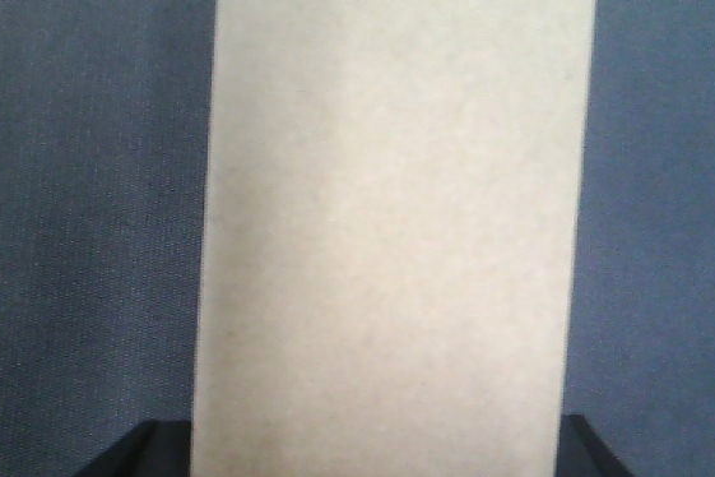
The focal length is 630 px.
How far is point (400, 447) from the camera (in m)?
0.082
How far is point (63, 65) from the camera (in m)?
0.323
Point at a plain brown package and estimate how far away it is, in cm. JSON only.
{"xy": [394, 160], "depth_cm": 8.4}
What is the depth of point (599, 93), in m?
0.403
